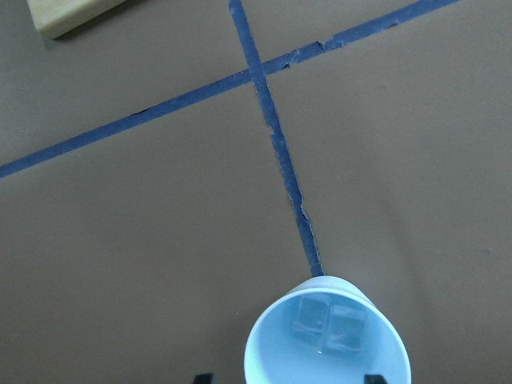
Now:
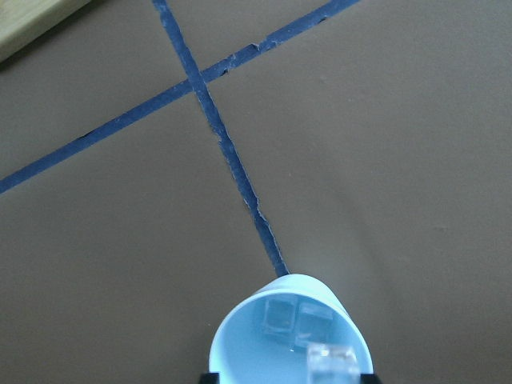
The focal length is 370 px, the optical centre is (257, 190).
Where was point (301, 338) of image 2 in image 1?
[333, 339]
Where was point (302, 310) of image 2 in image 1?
[334, 313]
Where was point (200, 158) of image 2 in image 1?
[250, 149]
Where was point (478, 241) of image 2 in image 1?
out of view
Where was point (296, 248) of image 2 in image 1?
[335, 250]
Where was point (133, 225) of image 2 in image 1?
[175, 205]
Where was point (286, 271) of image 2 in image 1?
[322, 272]
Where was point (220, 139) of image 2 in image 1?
[272, 132]
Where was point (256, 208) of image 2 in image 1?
[299, 205]
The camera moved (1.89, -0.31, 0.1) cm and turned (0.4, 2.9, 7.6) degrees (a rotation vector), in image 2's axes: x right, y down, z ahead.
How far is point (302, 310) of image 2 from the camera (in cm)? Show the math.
Same point in image 1: (334, 313)
Lens distortion: small
Corrected for the turn = (334, 313) rotated by (-0.4, -2.9, -7.6) degrees = (330, 305)
Parallax in x = 330 - 302 = 28 px
Pixels from centre = 330 - 257 = 73 px
Depth = (focal length * move right - pixels from centre * move ahead) / parallax = (370 * 1.89 - 73 * 0.1) / 28 = (699.3 - 7.3) / 28 = 692 / 28 = 24.7 cm
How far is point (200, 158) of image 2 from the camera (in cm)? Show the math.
Same point in image 1: (250, 149)
Lens distortion: small
Corrected for the turn = (250, 149) rotated by (-0.4, -2.9, -7.6) degrees = (226, 154)
Parallax in x = 226 - 200 = 26 px
Pixels from centre = 226 - 257 = -31 px
Depth = (focal length * move right - pixels from centre * move ahead) / parallax = (370 * 1.89 - (-31) * 0.1) / 26 = (699.3 - (-3.1)) / 26 = 702.4 / 26 = 27.0 cm
